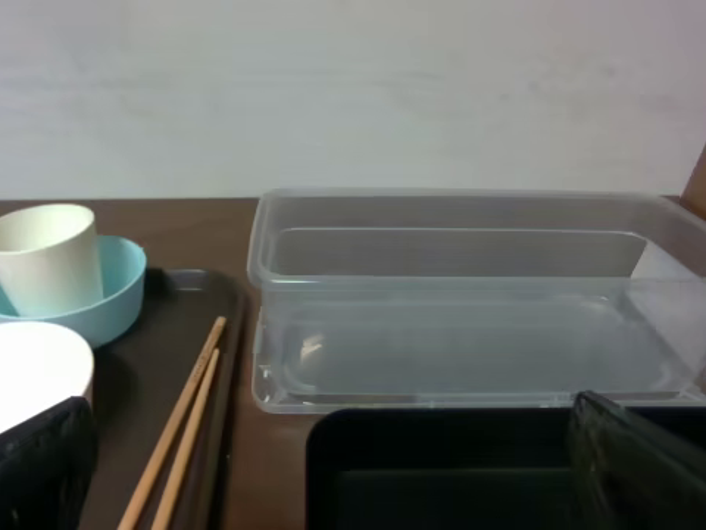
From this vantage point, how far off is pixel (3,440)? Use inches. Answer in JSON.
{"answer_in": 2.8}
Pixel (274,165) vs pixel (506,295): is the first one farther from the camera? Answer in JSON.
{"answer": true}
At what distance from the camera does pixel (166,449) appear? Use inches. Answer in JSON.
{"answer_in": 10.6}
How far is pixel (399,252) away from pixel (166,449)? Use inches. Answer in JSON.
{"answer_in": 8.8}
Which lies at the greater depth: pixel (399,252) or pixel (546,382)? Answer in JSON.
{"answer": "pixel (399,252)"}
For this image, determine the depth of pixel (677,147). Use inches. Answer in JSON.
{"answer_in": 24.5}
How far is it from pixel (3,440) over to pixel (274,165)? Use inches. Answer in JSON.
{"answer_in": 21.3}
